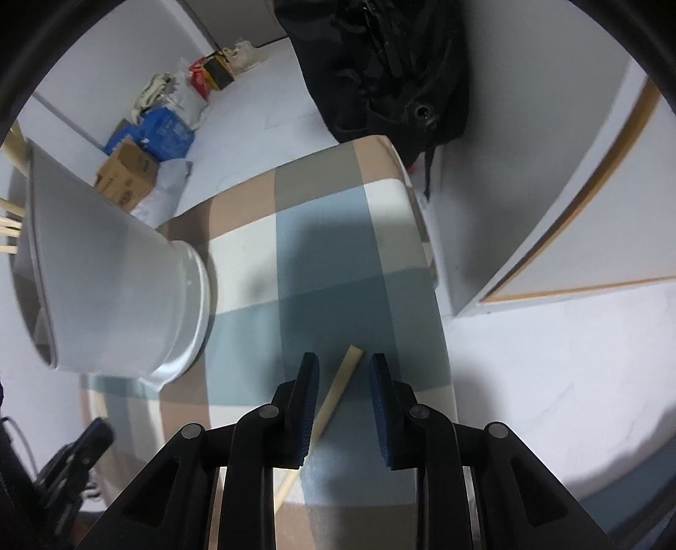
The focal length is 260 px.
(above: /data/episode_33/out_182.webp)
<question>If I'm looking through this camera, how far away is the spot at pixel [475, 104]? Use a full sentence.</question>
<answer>The photo places the spot at pixel [475, 104] at a depth of 18.9 cm.</answer>
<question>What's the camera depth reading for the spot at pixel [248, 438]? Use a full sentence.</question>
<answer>From the viewpoint of this photo, the spot at pixel [248, 438] is 6.1 cm away.</answer>
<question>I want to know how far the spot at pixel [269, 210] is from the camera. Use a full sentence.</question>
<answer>From the viewpoint of this photo, the spot at pixel [269, 210] is 16.5 cm away.</answer>
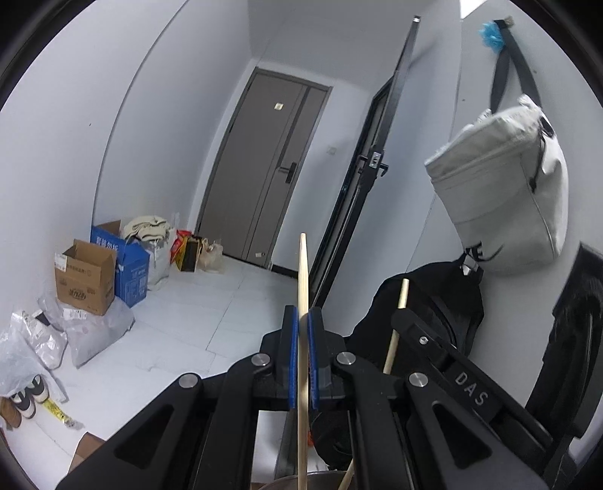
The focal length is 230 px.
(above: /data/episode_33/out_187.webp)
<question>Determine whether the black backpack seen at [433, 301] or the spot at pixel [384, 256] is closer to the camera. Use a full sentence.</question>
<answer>The black backpack seen at [433, 301] and the spot at pixel [384, 256] differ in depth, and the closer of them is the black backpack seen at [433, 301].</answer>
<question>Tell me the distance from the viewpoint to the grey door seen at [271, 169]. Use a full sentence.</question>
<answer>Along the camera's viewing axis, the grey door seen at [271, 169] is 210.1 cm out.</answer>
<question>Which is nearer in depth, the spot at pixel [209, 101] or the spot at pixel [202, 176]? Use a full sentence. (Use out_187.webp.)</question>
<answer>Between the spot at pixel [209, 101] and the spot at pixel [202, 176], the one more in the foreground is the spot at pixel [209, 101].</answer>
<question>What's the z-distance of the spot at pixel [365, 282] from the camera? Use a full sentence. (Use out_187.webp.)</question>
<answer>The scene depth at the spot at pixel [365, 282] is 88.1 cm.</answer>
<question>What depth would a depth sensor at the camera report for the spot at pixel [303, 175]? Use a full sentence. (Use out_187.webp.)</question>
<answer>The spot at pixel [303, 175] appears at a camera distance of 211.7 cm.</answer>
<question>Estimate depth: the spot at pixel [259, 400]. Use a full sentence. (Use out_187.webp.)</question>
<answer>From the lens, the spot at pixel [259, 400] is about 6.6 cm away.</answer>
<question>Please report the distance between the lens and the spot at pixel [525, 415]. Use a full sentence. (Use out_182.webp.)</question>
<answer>The range from the camera to the spot at pixel [525, 415] is 45.4 cm.</answer>
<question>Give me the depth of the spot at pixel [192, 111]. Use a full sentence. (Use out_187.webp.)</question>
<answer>The distance from the camera to the spot at pixel [192, 111] is 126.3 cm.</answer>
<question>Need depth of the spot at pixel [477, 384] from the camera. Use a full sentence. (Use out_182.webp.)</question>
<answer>From the lens, the spot at pixel [477, 384] is about 50.3 cm away.</answer>
